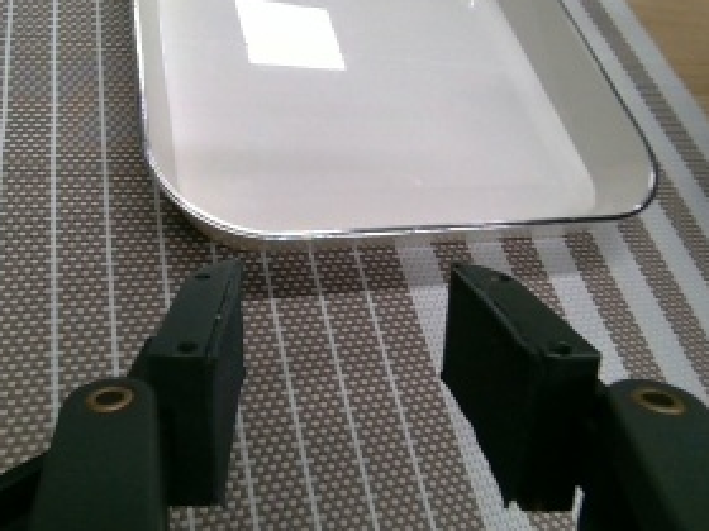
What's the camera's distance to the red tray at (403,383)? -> I'd need a view that shows the red tray, and this one doesn't.
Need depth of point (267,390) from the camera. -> 124mm from the camera.
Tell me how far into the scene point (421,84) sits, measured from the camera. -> Maybe 191mm.
